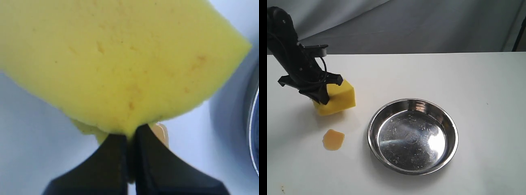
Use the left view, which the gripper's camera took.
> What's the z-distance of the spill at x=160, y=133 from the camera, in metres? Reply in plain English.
The range from the camera to the spill at x=160, y=133 is 0.222 m.
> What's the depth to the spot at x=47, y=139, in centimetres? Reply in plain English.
Along the camera's viewing axis, the spot at x=47, y=139 is 20.2 cm out.
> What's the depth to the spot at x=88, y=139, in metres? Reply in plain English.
The spot at x=88, y=139 lies at roughly 0.209 m from the camera.
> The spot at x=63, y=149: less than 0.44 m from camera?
Yep
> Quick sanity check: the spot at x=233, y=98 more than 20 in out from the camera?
Nope
